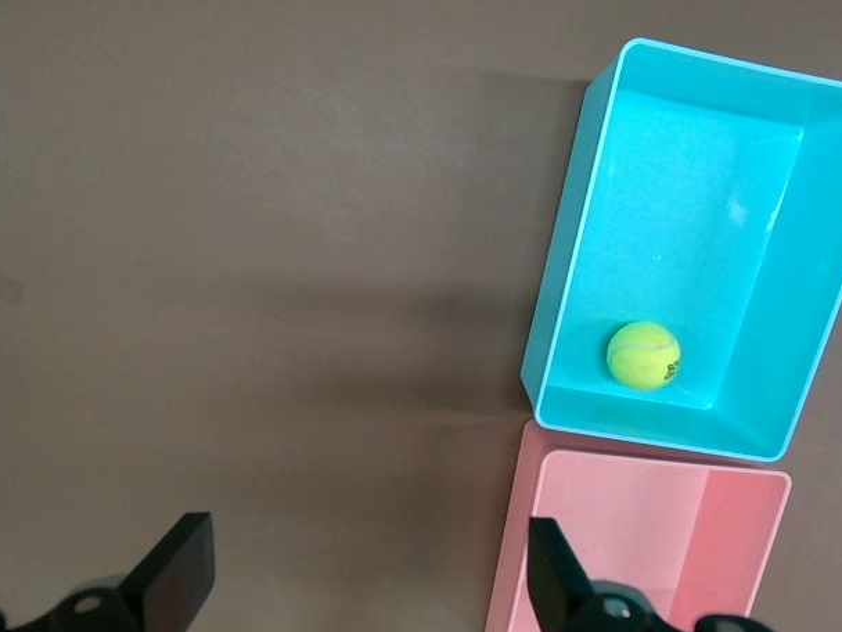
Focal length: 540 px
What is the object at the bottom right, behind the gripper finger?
A pink plastic bin.
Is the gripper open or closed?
It's open.
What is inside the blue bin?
A yellow-green tennis ball is in the blue bin.
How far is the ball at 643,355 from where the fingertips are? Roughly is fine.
413 mm
